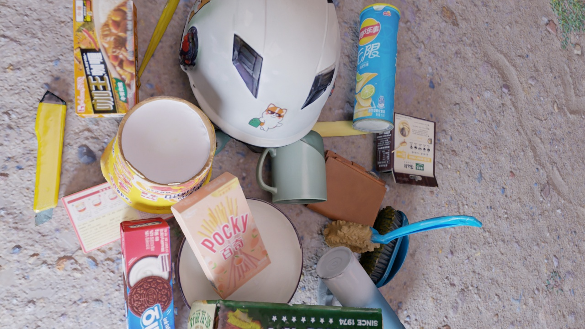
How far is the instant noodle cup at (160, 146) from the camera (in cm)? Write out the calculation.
Edges: (158, 96), (157, 213)
Real span across the line of sight ≈ 14.5 cm
Span in pixels = √((158 - 157)² + (213 - 96)²) = 117 px
Focal length ≈ 420 px
Depth = focal length · real span / span in pixels = 420 · 14.5 / 117 = 52.1 cm
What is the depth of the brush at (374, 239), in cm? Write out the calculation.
Edges: (322, 233), (481, 226)
Real span across the line of sight ≈ 23.7 cm
Span in pixels = √((481 - 322)² + (233 - 226)²) = 159 px
Depth = focal length · real span / span in pixels = 420 · 23.7 / 159 = 62.6 cm
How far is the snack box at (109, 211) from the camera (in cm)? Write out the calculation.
Edges: (83, 252), (172, 215)
Real span across the line of sight ≈ 12.9 cm
Span in pixels = √((172 - 83)² + (252 - 215)²) = 96 px
Depth = focal length · real span / span in pixels = 420 · 12.9 / 96 = 56.4 cm
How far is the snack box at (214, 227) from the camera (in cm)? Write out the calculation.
Edges: (200, 188), (250, 279)
Real span across the line of sight ≈ 13.5 cm
Span in pixels = √((250 - 200)² + (279 - 188)²) = 104 px
Depth = focal length · real span / span in pixels = 420 · 13.5 / 104 = 54.5 cm
